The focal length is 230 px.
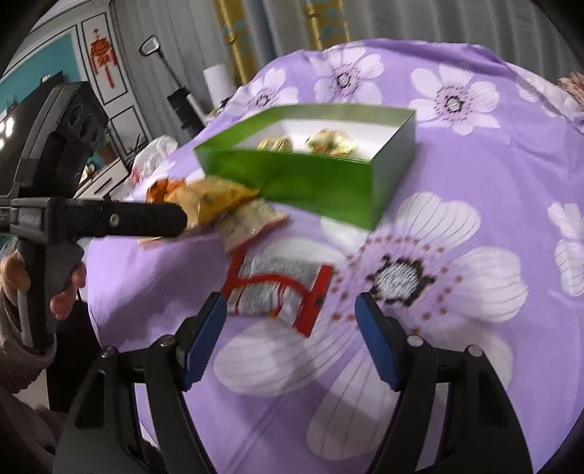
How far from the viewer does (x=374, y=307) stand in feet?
0.314

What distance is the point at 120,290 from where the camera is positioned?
0.673 feet

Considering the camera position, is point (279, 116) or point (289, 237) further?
point (279, 116)

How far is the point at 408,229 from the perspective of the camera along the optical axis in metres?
0.188

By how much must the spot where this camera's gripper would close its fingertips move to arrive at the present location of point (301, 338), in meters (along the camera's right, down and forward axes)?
(0.004, 0.030, 0.009)

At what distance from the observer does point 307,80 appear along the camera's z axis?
21.38 inches

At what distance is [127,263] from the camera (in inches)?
9.37

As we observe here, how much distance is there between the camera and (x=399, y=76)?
0.398 meters

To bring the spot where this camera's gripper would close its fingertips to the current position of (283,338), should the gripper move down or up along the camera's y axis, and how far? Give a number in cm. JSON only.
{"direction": "down", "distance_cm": 3.2}

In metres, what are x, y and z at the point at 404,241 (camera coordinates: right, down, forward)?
(0.097, 0.003, 0.180)

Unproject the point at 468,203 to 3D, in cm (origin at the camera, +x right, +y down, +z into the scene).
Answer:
(19.6, -3.9, 19.2)

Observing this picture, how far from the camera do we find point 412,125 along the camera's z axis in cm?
23.3

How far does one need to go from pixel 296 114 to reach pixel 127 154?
7.721ft

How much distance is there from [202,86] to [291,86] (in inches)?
42.79

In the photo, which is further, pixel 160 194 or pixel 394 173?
pixel 160 194

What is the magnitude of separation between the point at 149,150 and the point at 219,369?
0.938 meters

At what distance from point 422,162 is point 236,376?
0.327 m

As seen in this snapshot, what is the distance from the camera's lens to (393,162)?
0.195 meters

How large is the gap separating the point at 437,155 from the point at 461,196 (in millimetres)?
105

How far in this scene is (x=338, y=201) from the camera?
0.195m

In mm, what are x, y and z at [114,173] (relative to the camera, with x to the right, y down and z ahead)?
(-1682, -611, 1534)

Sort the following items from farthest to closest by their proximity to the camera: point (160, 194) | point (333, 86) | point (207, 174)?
point (333, 86) → point (207, 174) → point (160, 194)

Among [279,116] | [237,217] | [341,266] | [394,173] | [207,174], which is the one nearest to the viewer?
[341,266]

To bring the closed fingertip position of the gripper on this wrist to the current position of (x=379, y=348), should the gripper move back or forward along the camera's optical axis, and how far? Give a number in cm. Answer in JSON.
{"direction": "back", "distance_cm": 5.2}

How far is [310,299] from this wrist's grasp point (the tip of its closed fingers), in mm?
29

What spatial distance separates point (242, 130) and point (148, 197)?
0.192 meters

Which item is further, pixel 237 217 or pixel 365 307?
pixel 237 217
